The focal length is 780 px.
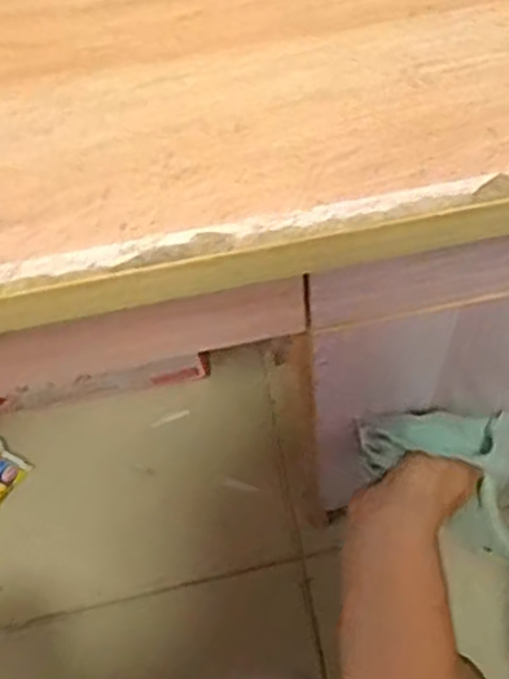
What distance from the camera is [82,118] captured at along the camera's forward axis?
0.26 metres

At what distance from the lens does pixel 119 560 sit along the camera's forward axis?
3.021ft

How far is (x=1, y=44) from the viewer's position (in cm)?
28.2

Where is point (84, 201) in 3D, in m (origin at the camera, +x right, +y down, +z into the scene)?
(-0.053, -0.045, 0.249)

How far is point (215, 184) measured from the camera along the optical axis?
0.25 metres

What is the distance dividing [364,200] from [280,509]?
70.6cm

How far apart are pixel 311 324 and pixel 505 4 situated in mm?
170

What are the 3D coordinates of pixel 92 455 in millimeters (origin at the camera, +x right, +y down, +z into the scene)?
(-186, 129, 954)

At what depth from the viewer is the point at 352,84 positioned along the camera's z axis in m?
0.26

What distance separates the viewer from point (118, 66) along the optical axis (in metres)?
0.27

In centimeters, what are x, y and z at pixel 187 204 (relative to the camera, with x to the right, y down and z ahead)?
(-2.1, -4.4, 24.6)

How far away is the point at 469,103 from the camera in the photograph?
25.3cm

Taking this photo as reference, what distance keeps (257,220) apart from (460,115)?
7.8 centimetres

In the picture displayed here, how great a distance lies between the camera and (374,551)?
48.2 centimetres

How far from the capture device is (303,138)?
0.25 m

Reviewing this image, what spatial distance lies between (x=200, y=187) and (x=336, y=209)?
4.4 centimetres

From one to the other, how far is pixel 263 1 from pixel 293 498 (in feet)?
2.28
